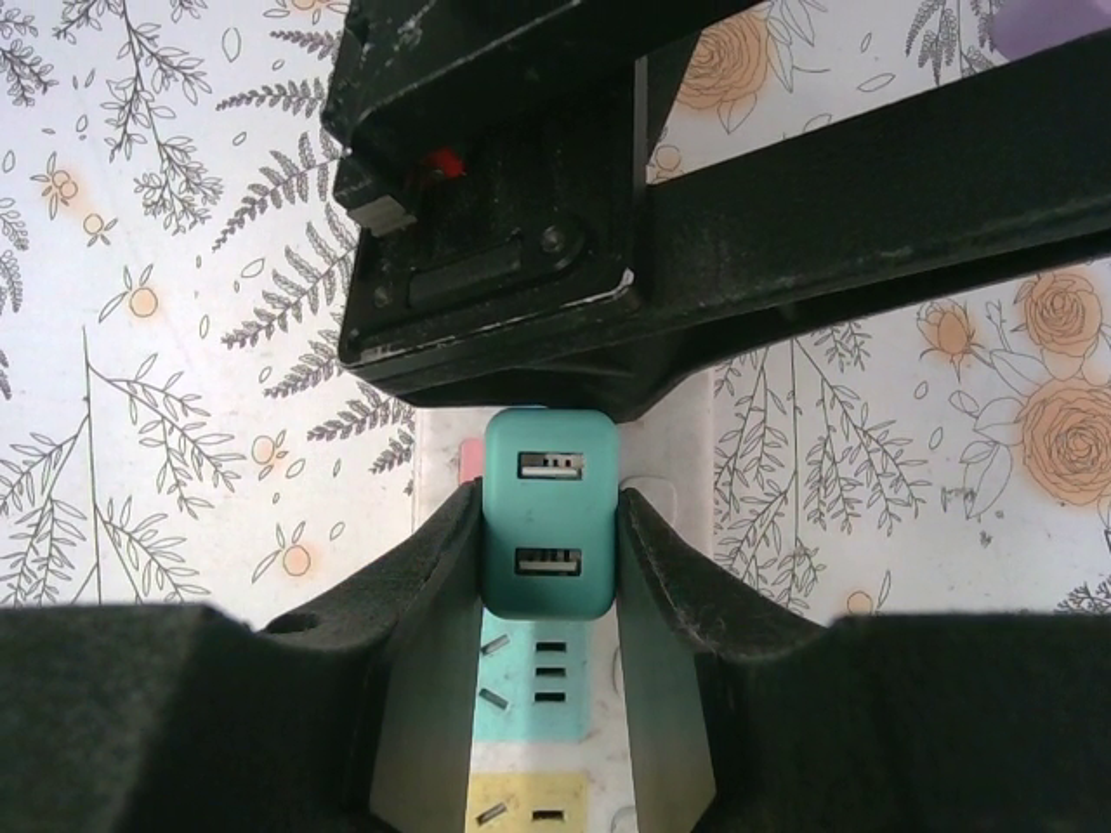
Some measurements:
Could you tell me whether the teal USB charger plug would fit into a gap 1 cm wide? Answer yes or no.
No.
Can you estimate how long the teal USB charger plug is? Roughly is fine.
~4 cm.
